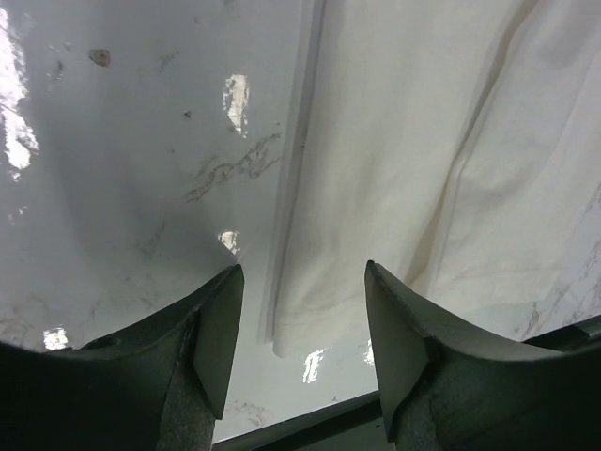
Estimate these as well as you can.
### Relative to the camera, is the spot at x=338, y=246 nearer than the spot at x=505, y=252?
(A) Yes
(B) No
(A) Yes

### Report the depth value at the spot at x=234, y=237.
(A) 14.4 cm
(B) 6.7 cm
(A) 14.4 cm

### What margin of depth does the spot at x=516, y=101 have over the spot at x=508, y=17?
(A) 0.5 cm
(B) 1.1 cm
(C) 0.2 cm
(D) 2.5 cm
(D) 2.5 cm

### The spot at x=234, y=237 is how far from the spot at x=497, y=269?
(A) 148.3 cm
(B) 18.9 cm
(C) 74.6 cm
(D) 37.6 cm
(B) 18.9 cm

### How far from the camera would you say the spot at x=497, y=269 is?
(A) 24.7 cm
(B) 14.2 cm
(A) 24.7 cm

